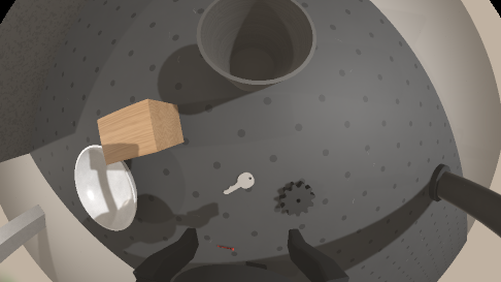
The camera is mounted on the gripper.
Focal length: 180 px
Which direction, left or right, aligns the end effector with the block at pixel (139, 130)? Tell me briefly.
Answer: Left, I think.
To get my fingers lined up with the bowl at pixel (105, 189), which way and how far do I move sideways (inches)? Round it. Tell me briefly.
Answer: About 10 inches left, I think.
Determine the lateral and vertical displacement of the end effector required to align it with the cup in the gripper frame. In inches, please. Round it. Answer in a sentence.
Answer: That's 0 inches right and 8 inches up.
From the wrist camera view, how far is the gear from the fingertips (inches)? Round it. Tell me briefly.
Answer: About 5 inches.
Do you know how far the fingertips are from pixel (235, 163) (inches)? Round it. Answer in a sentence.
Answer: Distance is 5 inches.
